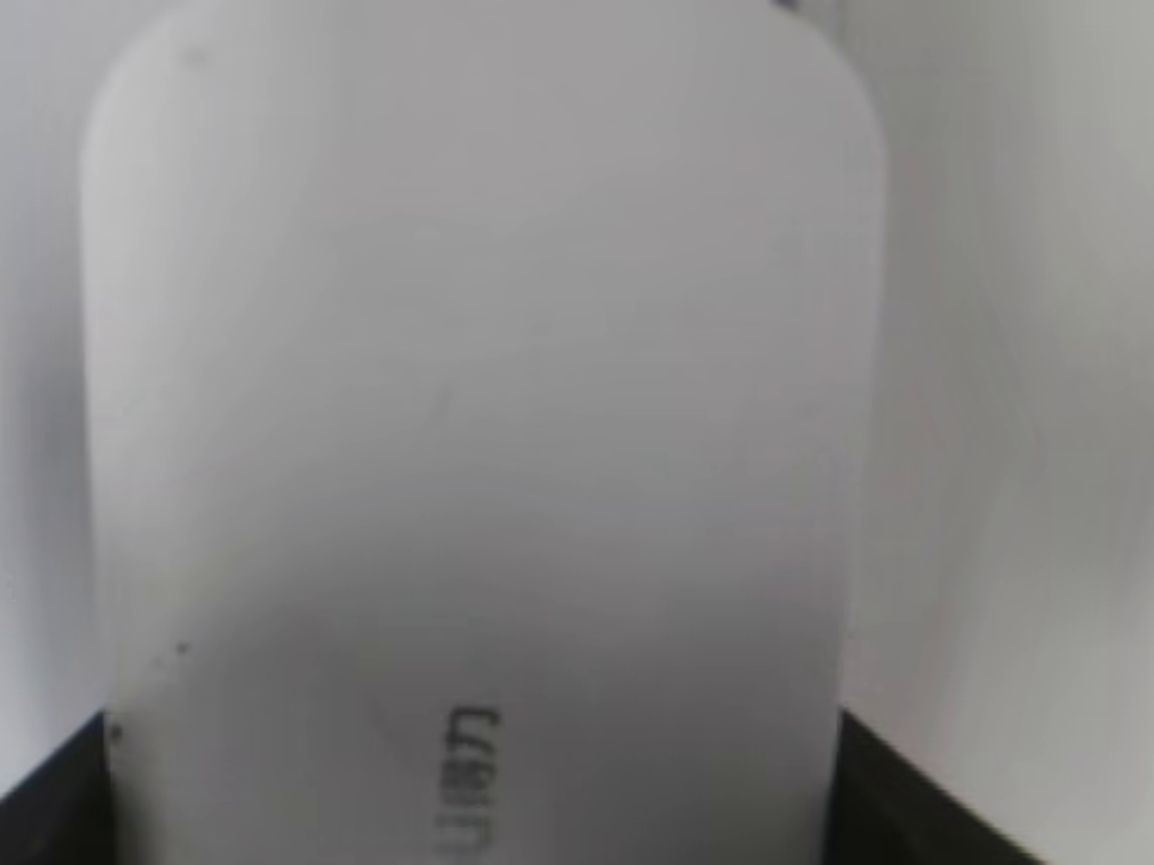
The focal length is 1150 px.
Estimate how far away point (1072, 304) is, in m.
0.130
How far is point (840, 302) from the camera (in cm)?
8.8
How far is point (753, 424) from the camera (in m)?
0.089
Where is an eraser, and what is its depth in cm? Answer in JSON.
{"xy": [482, 541], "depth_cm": 8.9}
